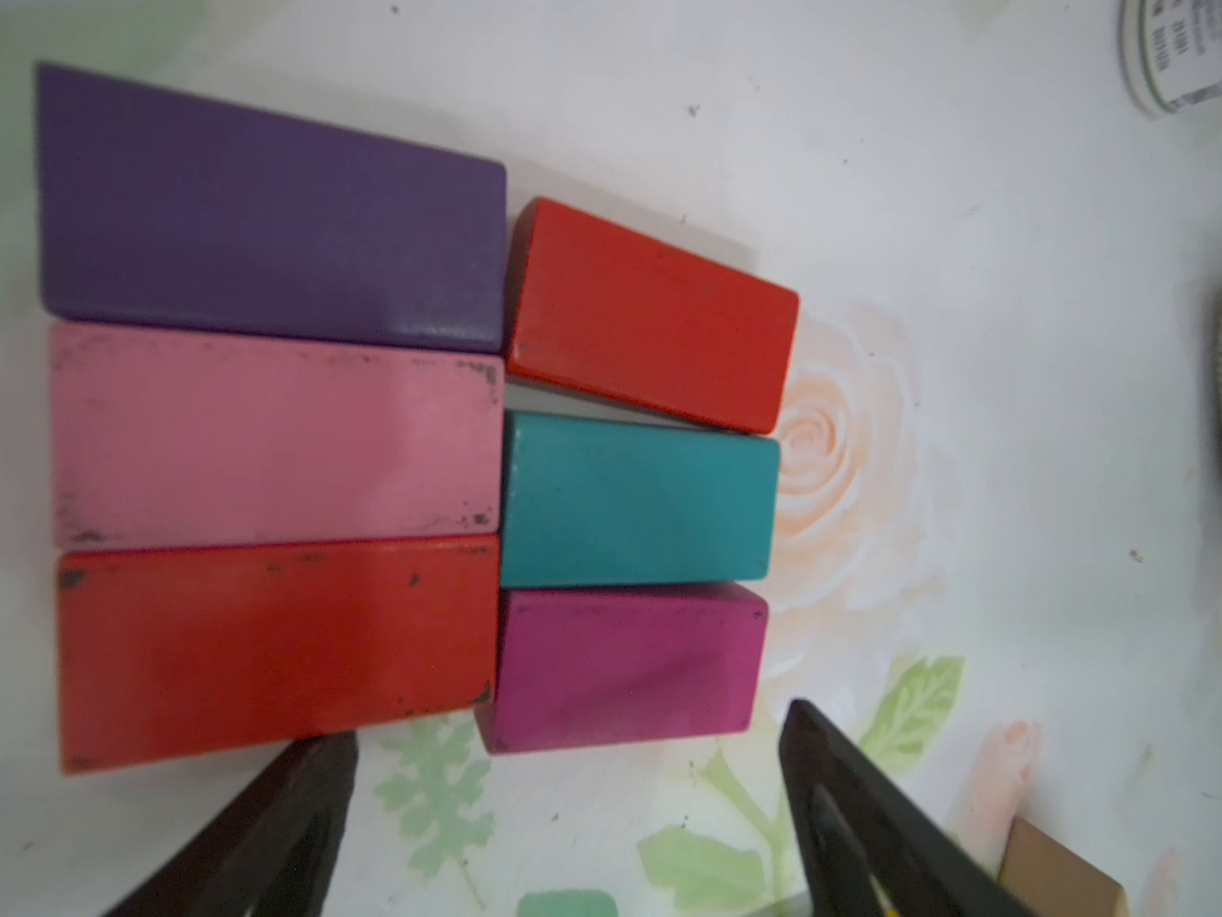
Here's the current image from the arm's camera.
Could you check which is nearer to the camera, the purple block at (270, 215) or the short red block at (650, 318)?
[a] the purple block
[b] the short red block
a

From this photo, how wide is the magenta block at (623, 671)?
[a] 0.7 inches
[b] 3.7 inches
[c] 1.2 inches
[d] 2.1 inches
c

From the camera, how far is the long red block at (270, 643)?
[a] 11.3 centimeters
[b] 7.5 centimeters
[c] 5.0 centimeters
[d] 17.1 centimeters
b

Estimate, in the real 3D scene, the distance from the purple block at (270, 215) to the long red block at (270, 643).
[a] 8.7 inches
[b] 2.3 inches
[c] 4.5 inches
b

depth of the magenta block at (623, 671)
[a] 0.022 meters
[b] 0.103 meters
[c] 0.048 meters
b

